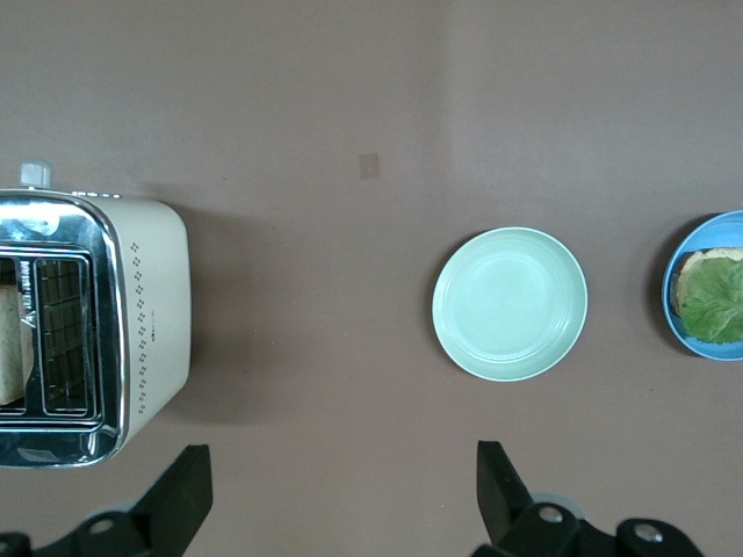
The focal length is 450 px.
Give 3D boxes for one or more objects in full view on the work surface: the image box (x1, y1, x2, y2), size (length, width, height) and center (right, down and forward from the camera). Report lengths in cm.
1. light green plate: [432, 227, 587, 382]; [19.4, 19.2, 1.8]; [17.6, 3.4, 57.7] cm

